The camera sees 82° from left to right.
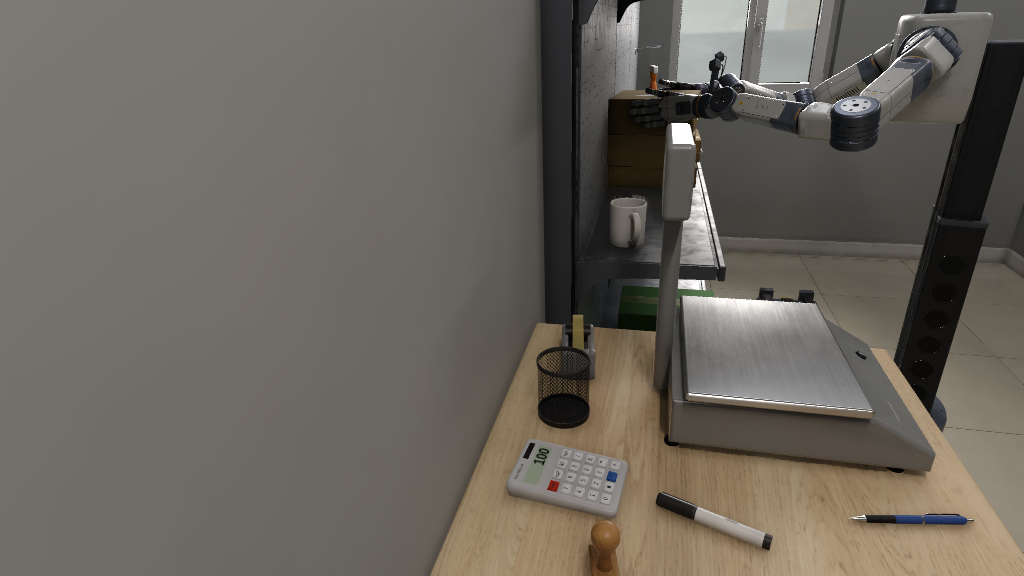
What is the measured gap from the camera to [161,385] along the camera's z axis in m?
0.281

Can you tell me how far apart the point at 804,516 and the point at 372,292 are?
595 millimetres

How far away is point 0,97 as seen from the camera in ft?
0.671

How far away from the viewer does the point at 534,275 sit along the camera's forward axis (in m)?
1.176

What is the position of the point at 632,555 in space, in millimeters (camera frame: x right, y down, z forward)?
(139, 308, 676)

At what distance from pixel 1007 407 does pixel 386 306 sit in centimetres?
281.2

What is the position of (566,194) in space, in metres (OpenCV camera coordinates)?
(0.110, -0.189, 1.189)

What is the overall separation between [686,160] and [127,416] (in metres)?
0.646

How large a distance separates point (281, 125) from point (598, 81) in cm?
119.6

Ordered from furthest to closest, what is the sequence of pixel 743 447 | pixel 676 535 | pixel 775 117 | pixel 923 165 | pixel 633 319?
pixel 923 165
pixel 633 319
pixel 775 117
pixel 743 447
pixel 676 535

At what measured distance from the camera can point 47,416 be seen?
0.228 meters

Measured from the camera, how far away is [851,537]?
27.06 inches

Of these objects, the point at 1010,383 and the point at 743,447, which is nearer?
the point at 743,447

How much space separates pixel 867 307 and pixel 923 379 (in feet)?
4.921

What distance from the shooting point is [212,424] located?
0.316m

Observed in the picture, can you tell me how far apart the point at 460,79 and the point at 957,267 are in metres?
1.686

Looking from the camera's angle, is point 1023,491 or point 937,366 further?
point 1023,491

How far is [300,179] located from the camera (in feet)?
1.248

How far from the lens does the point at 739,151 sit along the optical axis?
12.345 ft

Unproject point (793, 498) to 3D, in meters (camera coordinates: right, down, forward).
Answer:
(0.358, 0.268, 0.746)

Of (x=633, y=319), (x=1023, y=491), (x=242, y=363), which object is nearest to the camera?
(x=242, y=363)

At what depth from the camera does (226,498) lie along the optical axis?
0.330 meters

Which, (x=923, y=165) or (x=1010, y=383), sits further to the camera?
(x=923, y=165)
